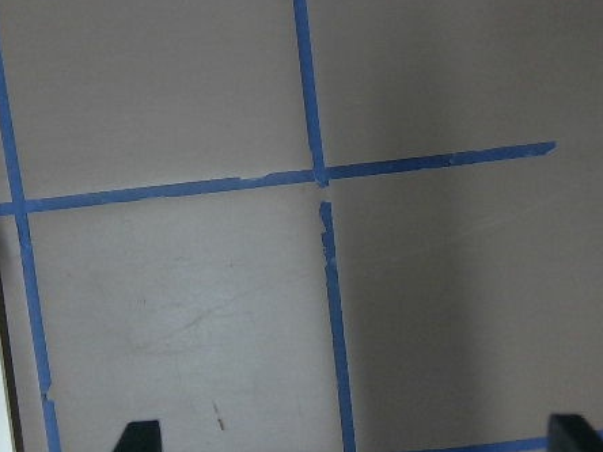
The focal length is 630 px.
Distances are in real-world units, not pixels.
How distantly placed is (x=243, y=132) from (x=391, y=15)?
0.146 m

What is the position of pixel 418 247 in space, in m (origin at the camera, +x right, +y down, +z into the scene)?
(0.094, 0.017, 0.503)

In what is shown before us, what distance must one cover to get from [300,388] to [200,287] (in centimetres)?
11.7

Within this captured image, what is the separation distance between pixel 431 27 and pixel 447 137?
8.6cm

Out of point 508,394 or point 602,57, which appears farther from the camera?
point 508,394

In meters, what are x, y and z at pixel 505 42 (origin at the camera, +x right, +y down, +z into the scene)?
(0.158, -0.142, 0.483)

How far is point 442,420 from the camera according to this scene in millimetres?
521

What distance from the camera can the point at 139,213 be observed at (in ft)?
1.646

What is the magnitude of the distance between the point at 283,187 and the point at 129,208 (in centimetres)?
12.3

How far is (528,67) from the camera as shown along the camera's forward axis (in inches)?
19.08

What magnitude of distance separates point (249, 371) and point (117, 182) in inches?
7.29

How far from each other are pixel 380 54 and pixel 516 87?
0.357ft

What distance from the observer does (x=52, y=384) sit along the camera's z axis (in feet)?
1.706

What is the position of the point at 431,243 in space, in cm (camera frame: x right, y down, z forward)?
(10.3, 1.4, 50.3)

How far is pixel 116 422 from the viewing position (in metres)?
0.523

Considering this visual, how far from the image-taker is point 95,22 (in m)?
0.483

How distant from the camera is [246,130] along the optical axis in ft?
1.616

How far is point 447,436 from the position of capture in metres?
0.522

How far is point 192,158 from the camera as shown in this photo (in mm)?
496
